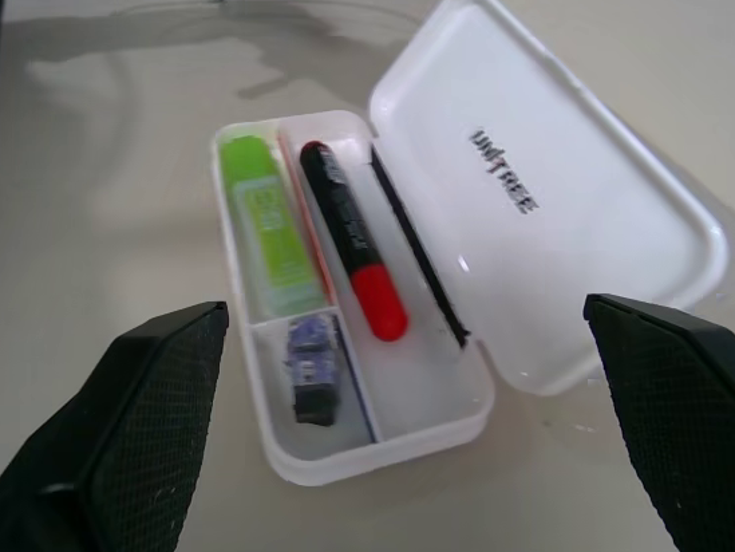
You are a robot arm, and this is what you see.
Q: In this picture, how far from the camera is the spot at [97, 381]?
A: 66 millimetres
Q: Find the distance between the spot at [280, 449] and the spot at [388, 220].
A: 134 millimetres
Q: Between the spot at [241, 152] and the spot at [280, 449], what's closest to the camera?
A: The spot at [280, 449]
